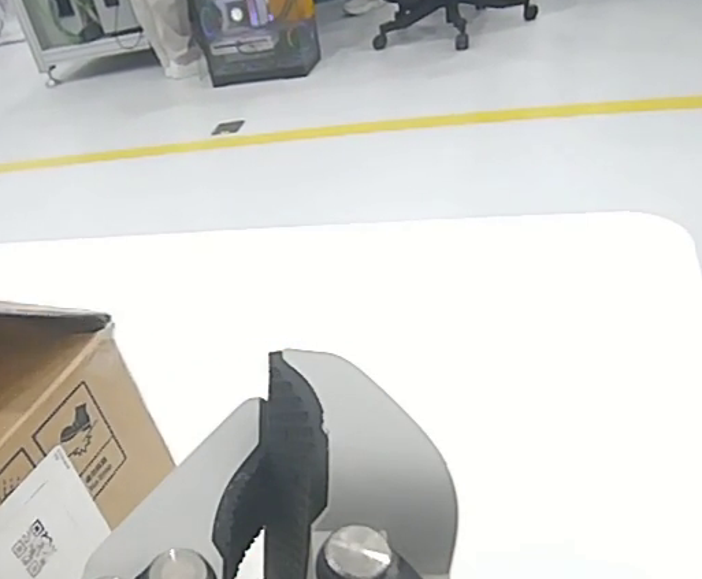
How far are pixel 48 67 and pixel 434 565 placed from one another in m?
3.937

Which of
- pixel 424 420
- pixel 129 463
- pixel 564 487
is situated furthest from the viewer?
pixel 424 420

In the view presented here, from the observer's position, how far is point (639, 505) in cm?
34.2

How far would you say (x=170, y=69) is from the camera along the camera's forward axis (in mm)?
3150

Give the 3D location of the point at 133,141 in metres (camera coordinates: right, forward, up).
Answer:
(-0.893, 2.691, 0.589)

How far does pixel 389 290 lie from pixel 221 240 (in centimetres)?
20.7

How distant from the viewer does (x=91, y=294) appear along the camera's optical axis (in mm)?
619

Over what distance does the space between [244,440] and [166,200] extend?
2.198 m

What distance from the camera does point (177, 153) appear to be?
2.499 meters

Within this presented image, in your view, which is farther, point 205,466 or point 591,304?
point 591,304

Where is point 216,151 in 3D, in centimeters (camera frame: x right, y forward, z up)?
(-50.3, 244.6, 49.1)

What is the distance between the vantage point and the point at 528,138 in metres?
2.113

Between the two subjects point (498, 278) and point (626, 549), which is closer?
point (626, 549)

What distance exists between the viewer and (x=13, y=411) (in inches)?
9.47

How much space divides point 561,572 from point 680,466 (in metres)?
0.096

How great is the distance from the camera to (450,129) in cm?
225.7

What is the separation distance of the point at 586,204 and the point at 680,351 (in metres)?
1.408

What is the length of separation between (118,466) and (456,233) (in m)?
0.380

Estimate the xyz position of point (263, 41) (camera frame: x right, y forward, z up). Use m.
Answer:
(-0.388, 2.906, 1.020)

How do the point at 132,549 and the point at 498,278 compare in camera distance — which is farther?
the point at 498,278

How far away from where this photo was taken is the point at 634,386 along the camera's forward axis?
41.3 cm

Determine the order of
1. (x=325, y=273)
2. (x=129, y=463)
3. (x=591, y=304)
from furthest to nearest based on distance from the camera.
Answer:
(x=325, y=273) > (x=591, y=304) > (x=129, y=463)

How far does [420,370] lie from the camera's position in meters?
0.454
